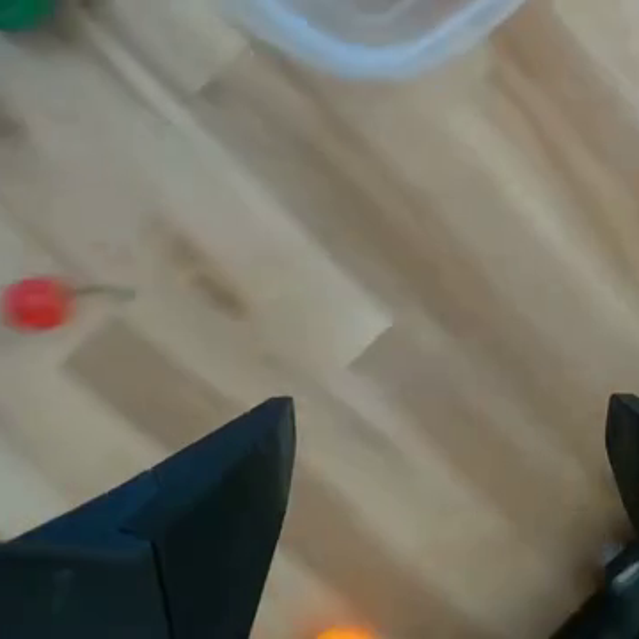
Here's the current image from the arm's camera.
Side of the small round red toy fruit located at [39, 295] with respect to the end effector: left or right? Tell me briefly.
Going by the photo, left.

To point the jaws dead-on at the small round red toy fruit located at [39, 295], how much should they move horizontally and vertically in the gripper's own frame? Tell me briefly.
Go 185 mm to the left and 29 mm down.

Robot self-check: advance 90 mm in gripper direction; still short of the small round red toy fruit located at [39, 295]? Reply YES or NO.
YES.

